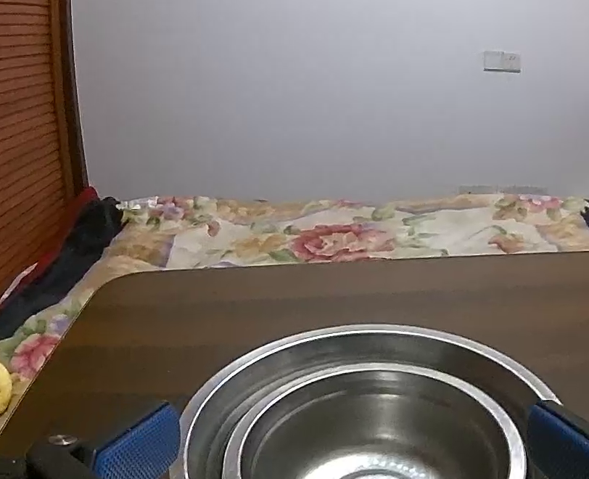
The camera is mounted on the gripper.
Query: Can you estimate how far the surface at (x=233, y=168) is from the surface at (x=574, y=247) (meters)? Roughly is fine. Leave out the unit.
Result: 1.4
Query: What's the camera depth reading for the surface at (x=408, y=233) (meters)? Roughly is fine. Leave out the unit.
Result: 1.3
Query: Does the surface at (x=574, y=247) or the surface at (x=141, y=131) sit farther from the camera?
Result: surface at (x=141, y=131)
